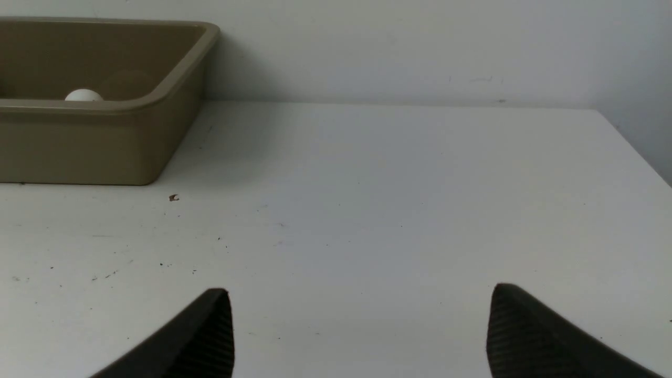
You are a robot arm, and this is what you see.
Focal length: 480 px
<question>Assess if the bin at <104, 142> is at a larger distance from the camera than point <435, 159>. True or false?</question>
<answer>false</answer>
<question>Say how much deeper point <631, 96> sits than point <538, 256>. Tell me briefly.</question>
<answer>Point <631, 96> is farther from the camera than point <538, 256> by 8.4 in.</answer>
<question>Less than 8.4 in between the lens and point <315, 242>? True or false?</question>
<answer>false</answer>
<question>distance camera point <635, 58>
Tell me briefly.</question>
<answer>The depth of point <635, 58> is 21.7 in.</answer>
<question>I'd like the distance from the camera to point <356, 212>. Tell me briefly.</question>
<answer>Point <356, 212> has a depth from the camera of 16.1 in.</answer>
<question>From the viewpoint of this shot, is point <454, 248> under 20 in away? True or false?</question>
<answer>true</answer>
